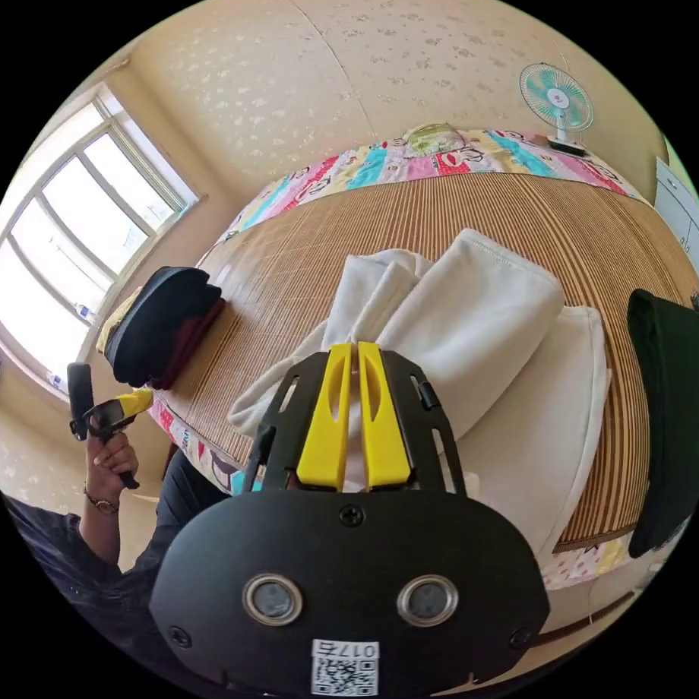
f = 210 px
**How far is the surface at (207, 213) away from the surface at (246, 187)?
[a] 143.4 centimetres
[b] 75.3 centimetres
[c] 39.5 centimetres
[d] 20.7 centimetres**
c

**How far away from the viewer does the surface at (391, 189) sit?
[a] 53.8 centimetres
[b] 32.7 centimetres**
a

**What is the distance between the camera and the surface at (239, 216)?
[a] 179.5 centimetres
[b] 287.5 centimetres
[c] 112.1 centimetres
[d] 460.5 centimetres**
c

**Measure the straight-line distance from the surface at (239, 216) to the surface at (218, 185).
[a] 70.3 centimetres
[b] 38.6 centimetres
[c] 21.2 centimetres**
a

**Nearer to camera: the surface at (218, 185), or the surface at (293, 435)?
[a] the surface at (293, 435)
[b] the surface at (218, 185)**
a

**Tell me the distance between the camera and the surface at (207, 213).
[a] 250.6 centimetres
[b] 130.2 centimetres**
b

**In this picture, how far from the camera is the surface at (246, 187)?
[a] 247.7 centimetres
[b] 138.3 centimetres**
b

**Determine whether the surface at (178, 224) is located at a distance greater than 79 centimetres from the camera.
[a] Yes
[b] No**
a

